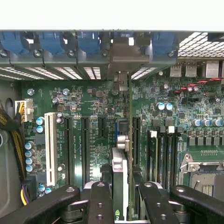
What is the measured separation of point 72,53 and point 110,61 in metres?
0.024

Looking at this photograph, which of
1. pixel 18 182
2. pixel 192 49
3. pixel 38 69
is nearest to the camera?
pixel 38 69

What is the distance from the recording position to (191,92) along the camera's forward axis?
0.221 m

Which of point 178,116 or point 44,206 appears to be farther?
point 178,116

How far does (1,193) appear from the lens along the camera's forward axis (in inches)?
7.26

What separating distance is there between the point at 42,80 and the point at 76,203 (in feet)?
0.533

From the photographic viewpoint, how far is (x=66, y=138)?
22.3 centimetres

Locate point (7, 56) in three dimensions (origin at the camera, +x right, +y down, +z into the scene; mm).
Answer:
(-63, -33, 110)

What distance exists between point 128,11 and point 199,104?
0.190 m

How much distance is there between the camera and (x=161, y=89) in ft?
0.737

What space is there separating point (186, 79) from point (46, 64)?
0.171 meters

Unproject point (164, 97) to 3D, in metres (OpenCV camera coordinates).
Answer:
(0.064, -0.017, 0.226)

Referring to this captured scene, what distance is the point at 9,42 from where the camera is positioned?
0.098 meters

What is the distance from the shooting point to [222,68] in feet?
0.647

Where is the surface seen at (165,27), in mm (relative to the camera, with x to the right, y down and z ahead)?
(21, -34, 73)

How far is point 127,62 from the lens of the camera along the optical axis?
116 millimetres

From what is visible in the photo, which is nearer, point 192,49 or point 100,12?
point 100,12

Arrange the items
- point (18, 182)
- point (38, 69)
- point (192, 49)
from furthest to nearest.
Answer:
point (18, 182) > point (192, 49) > point (38, 69)

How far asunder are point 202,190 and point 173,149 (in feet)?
0.226

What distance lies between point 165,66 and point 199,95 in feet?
0.418

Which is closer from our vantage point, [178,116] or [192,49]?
[192,49]

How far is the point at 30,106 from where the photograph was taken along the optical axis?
0.210m

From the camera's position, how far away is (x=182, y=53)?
175 millimetres
